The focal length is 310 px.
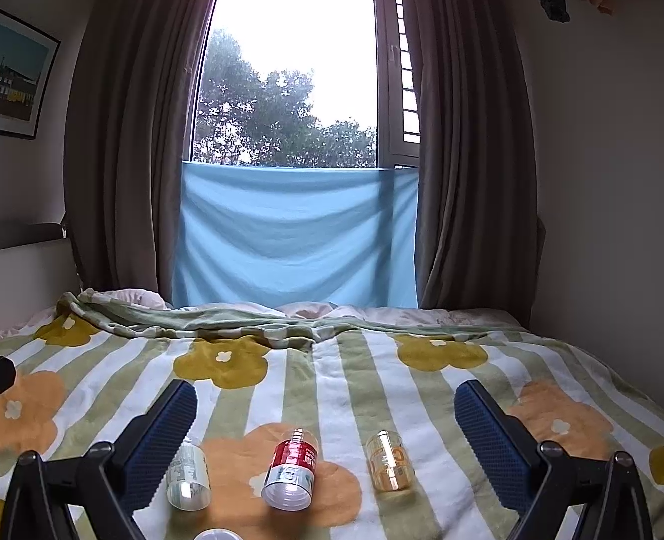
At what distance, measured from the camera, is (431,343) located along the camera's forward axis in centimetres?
78.2

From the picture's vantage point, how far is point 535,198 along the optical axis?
1114 millimetres

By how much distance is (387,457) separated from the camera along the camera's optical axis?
37.2cm

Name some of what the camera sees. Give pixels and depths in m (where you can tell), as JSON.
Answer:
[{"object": "striped flower blanket", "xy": [324, 385], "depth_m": 0.643}, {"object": "wall", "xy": [622, 254]}, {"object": "green-labelled bottle", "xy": [188, 477], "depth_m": 0.290}, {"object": "small clear amber cup", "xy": [389, 459]}, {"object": "red-labelled bottle", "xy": [290, 469], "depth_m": 0.332}, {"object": "blue cloth", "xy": [294, 234], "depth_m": 1.315}]

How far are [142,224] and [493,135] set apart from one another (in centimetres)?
149.1

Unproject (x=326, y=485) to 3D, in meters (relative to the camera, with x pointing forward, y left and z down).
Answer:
(0.367, 0.007, 0.312)

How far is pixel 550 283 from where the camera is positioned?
1.07m

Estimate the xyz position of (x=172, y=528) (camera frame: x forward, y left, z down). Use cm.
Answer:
(24.6, 20.7, 32.8)

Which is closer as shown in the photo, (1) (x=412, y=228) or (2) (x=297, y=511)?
(2) (x=297, y=511)

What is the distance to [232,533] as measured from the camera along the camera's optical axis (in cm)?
21.7

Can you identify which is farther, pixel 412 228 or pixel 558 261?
pixel 412 228

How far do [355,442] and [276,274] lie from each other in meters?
0.94

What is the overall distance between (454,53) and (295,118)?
79.4cm

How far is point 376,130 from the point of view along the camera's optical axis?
1311mm

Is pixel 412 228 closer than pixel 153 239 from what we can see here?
No

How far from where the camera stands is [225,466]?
1.276 feet

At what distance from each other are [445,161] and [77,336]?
1446 mm

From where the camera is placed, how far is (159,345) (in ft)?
2.46
